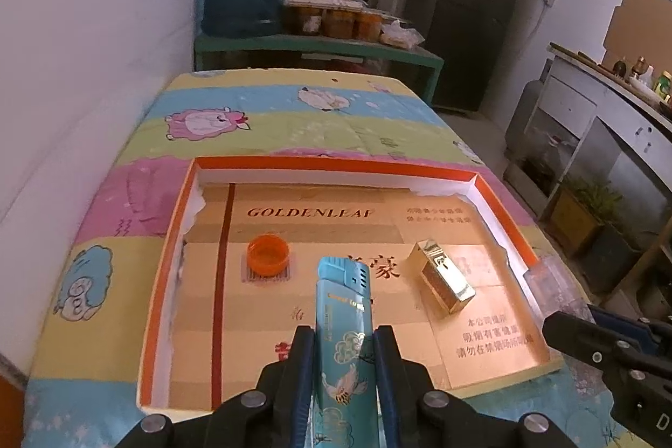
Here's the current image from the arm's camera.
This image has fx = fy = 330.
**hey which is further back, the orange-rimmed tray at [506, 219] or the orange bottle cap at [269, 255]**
The orange-rimmed tray

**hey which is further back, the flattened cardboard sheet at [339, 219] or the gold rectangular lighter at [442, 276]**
The flattened cardboard sheet

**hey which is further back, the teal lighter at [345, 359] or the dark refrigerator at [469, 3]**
The dark refrigerator

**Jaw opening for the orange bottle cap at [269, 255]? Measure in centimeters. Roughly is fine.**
Approximately 3 centimeters

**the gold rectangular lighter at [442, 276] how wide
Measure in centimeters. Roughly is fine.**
Approximately 3 centimeters

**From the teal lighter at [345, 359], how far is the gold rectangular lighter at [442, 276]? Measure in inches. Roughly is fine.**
Approximately 6 inches

